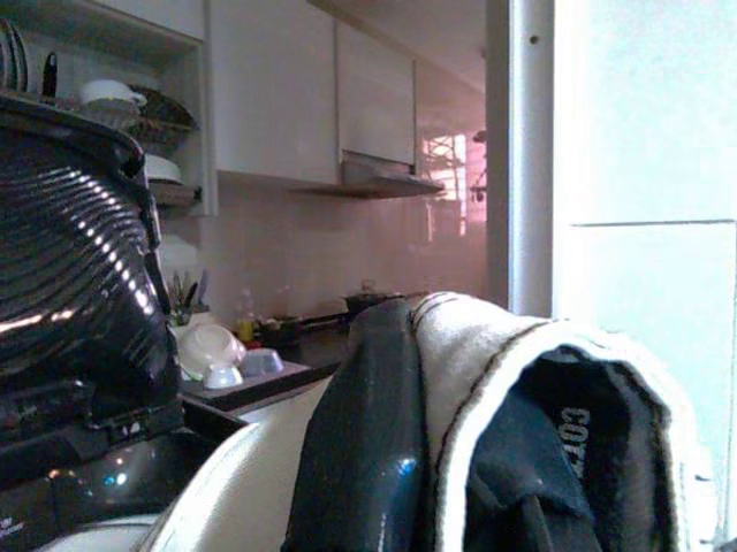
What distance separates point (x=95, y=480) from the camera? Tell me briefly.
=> 20.4in or so.
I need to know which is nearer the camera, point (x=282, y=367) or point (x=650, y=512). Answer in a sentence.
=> It looks like point (x=650, y=512) is nearer.
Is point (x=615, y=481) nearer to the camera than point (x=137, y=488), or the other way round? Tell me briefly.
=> Going with point (x=615, y=481).
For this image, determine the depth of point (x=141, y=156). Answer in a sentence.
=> It's roughly 23.8in from the lens.
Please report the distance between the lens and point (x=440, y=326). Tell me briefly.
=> About 3.0in from the camera.
